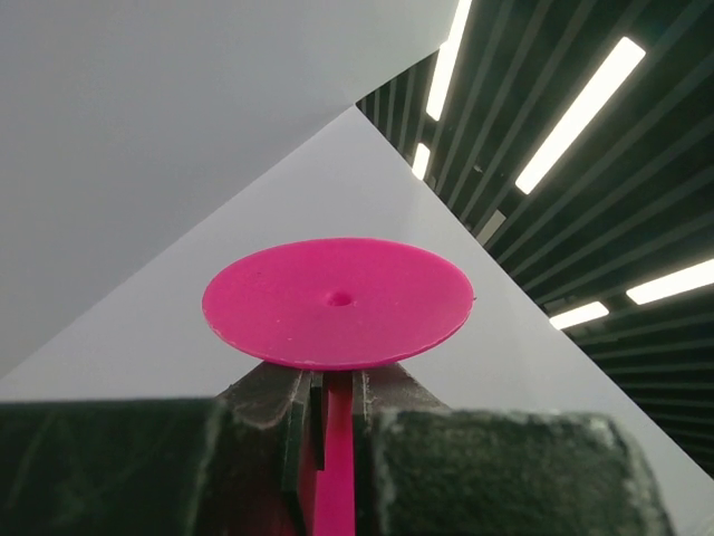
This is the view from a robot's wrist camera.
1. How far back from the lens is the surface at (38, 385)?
approximately 76.3 cm
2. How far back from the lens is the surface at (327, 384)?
approximately 9.4 cm
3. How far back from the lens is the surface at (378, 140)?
approximately 89.5 cm
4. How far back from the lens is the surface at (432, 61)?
approximately 267.7 cm
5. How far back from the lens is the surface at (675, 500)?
approximately 77.8 cm
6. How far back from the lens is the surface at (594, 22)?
approximately 176.2 cm
